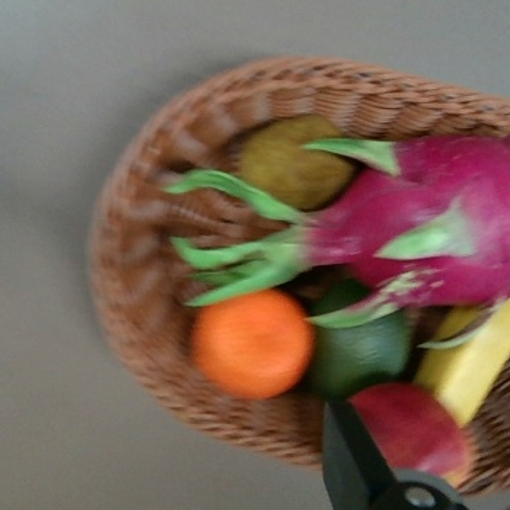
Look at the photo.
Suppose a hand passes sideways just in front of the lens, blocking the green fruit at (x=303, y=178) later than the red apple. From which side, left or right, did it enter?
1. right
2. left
1.
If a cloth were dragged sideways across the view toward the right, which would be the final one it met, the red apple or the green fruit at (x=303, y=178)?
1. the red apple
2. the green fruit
1.
